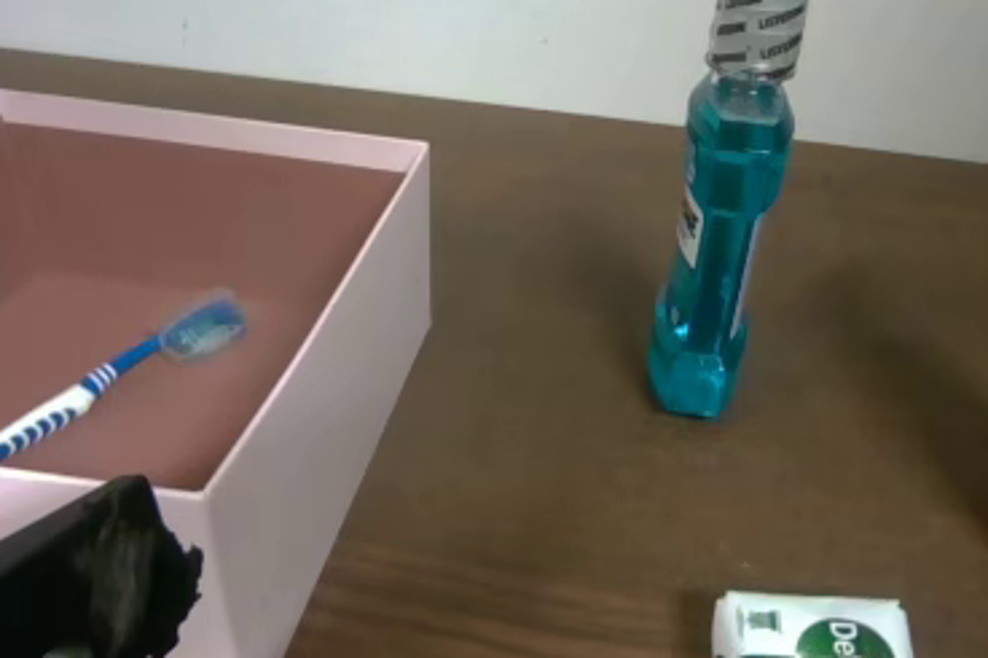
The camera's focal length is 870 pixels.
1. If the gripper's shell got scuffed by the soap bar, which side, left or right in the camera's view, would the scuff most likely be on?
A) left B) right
B) right
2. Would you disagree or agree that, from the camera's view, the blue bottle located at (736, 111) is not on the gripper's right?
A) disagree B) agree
A) disagree
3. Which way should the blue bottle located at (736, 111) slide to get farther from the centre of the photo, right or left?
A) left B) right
B) right
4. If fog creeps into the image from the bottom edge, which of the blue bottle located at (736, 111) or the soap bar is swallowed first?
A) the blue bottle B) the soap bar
B) the soap bar
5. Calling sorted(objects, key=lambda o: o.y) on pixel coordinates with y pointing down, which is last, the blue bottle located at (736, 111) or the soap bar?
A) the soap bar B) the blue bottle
A) the soap bar
